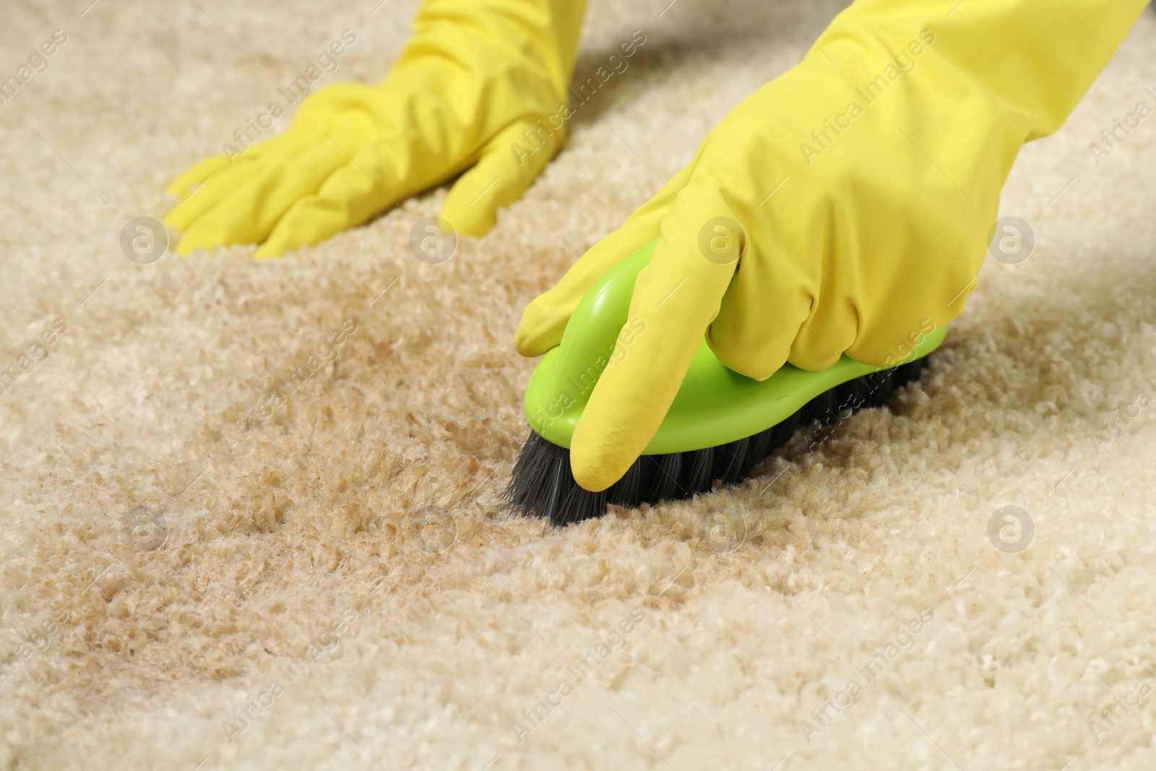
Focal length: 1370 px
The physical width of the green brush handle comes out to 6.8 centimeters.
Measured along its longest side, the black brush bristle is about 14.6 centimeters.
